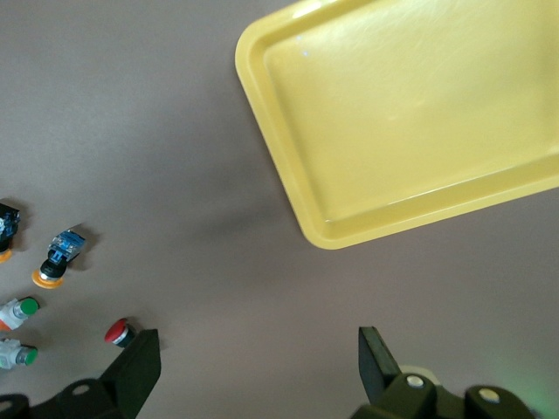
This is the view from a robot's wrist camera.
What distance along the pointing axis separates the jaws from the yellow tray located at 406,113 in inches?

8.6

In the wrist view, how should the gripper be shifted to sit in line with the yellow tray located at 406,113 in inches? Positive means right and up.

[+5.9, +5.5]

